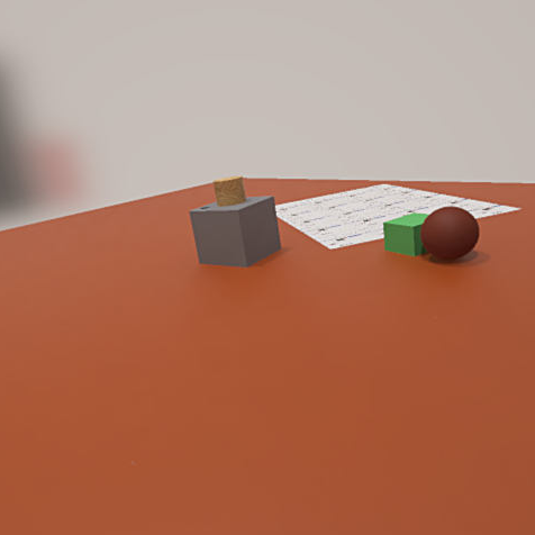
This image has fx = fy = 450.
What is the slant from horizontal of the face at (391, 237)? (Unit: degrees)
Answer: ~90 degrees
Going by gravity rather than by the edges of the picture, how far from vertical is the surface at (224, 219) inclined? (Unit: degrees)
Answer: ~0 degrees
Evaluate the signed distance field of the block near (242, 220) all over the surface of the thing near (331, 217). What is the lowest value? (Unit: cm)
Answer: ~4.1 cm
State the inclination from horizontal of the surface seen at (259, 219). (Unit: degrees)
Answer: ~90 degrees
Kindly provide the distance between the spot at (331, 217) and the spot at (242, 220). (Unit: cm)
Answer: ~19.7 cm
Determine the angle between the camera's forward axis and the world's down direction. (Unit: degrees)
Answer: ~72 degrees
